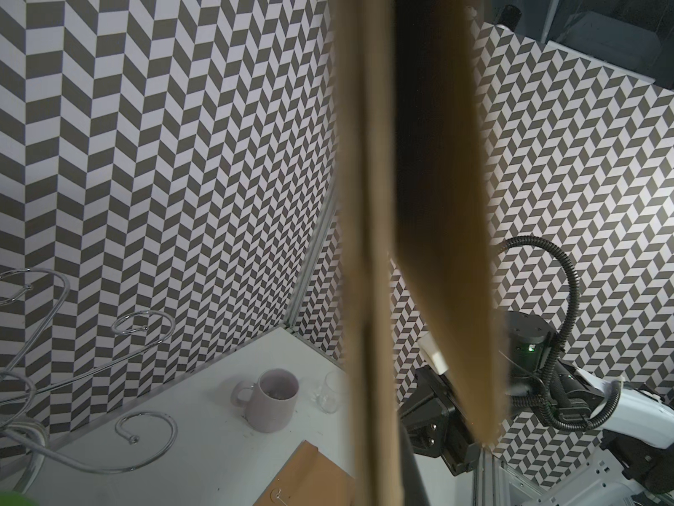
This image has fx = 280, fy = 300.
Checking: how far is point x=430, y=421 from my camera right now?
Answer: 28.0cm.
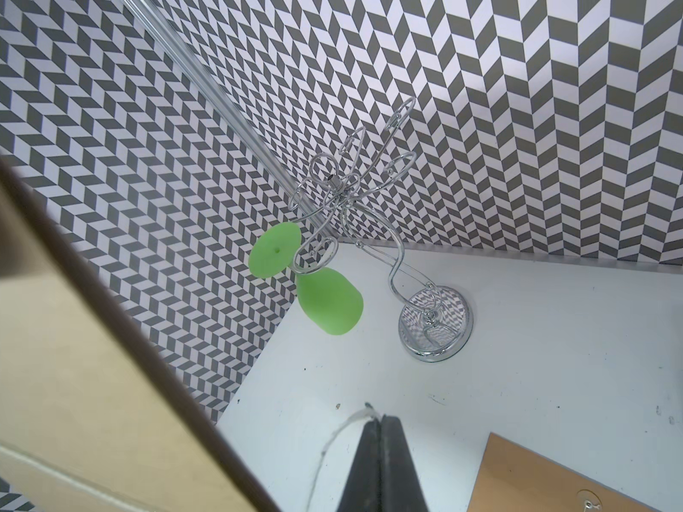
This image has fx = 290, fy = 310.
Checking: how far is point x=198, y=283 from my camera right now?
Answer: 70.6cm.
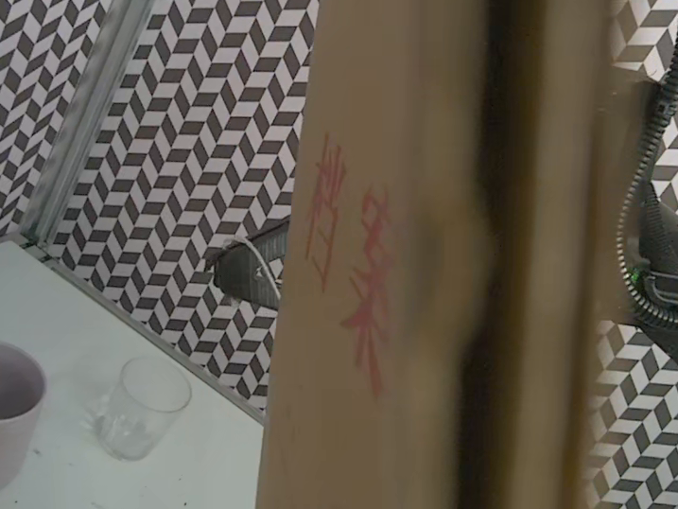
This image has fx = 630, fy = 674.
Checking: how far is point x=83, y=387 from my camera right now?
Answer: 71.2cm.
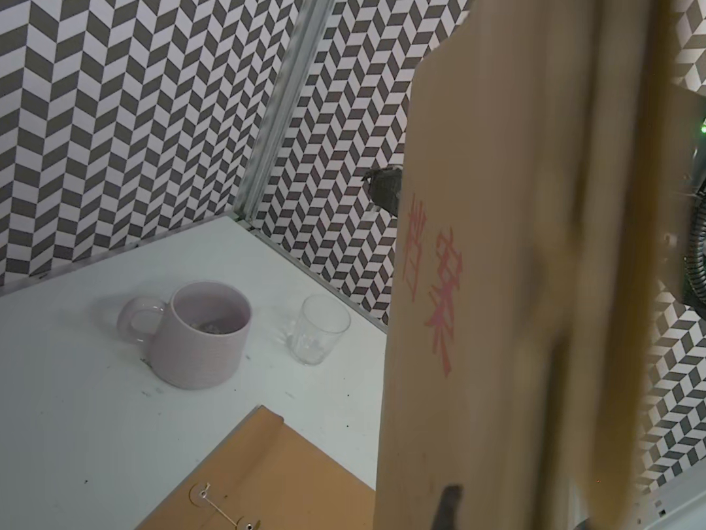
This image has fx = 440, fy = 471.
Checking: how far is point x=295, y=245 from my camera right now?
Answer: 90.8cm.
